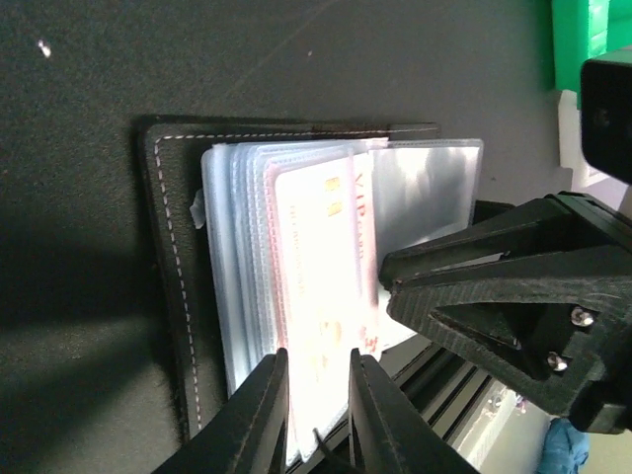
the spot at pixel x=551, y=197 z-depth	17.3cm
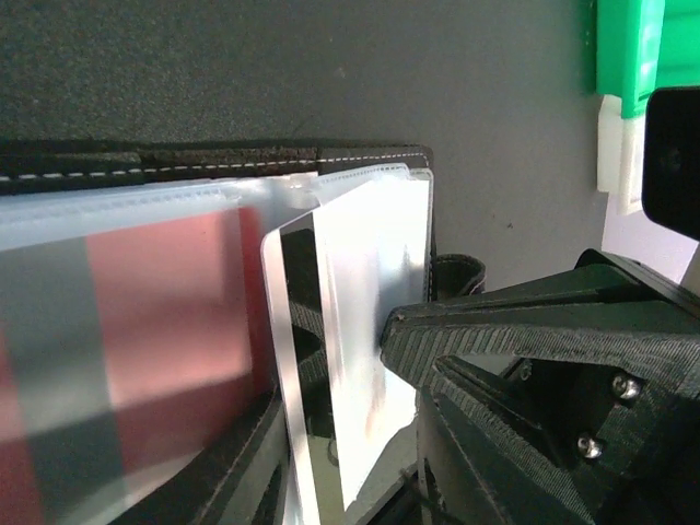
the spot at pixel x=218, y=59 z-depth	8.2cm
